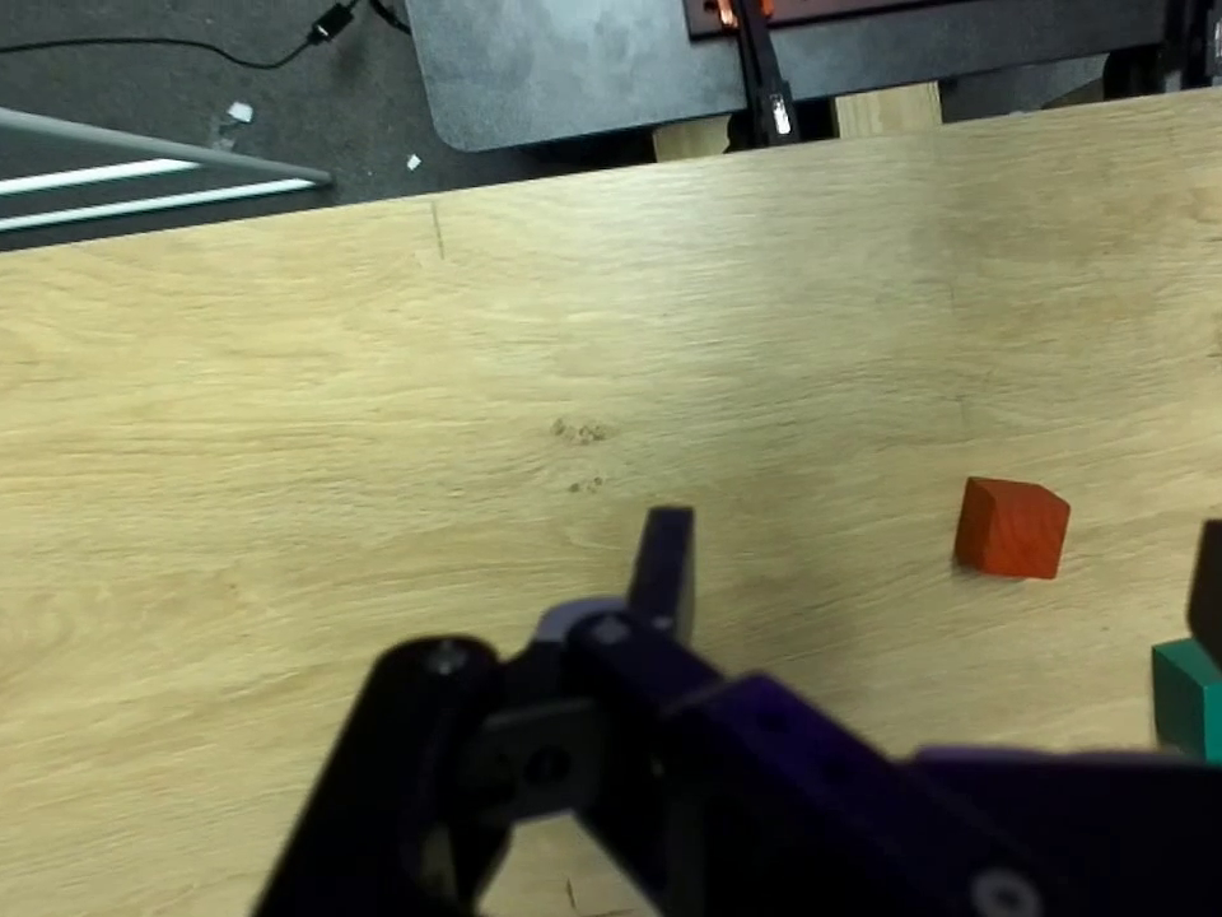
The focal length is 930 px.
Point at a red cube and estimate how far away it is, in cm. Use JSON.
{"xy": [1015, 527], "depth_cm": 45.8}
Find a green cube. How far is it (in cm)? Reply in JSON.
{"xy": [1207, 707], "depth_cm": 47.8}
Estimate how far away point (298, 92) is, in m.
1.15
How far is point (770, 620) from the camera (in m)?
0.48
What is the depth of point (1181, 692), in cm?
49.5
